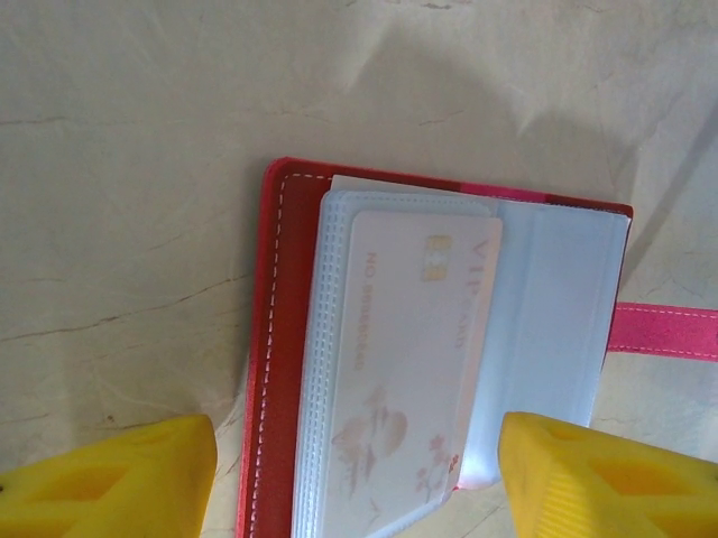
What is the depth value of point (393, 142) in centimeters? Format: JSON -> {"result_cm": 10.8}
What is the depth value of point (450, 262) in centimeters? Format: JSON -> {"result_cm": 11.0}
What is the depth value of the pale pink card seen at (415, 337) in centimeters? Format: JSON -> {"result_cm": 10.9}
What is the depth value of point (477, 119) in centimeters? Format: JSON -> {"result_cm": 12.3}
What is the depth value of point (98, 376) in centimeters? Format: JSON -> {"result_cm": 8.1}
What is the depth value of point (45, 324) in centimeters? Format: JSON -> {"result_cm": 7.4}
